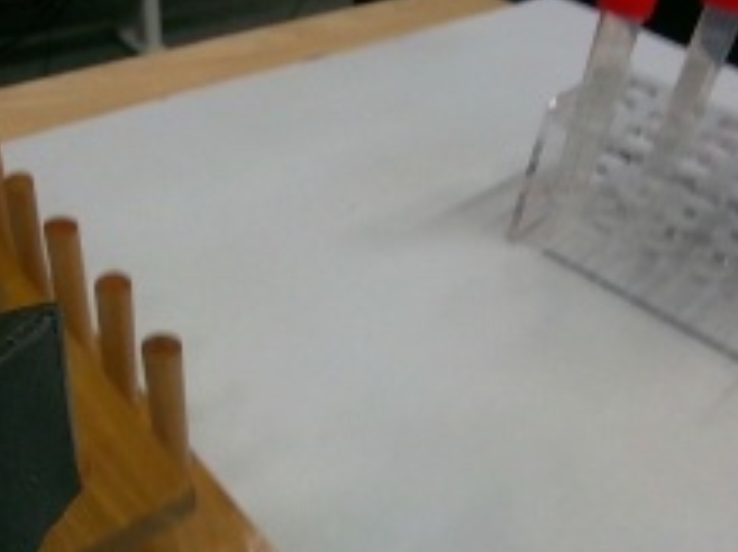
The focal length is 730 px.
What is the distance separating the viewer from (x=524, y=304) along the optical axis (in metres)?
0.331

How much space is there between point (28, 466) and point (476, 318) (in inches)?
10.15

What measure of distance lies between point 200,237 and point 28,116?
0.598 feet

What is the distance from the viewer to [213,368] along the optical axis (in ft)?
0.910

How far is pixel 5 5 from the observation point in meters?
2.005

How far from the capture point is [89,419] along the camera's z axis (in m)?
0.149

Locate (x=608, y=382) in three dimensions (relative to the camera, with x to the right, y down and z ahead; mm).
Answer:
(98, 44, 299)

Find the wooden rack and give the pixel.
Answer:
(146, 509)

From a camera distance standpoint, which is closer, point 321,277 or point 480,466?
point 480,466

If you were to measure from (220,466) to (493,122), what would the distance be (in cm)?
30.3

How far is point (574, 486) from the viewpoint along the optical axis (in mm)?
256

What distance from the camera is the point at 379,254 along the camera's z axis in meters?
0.346

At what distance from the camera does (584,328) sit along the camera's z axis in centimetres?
32.4

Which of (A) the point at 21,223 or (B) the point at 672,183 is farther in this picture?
(B) the point at 672,183

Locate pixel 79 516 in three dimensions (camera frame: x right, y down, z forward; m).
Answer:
(-0.053, 0.044, 0.131)

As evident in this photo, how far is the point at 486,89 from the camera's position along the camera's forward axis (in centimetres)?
50.3

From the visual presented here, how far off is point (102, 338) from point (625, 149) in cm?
22.5

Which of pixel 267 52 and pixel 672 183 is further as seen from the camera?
pixel 267 52
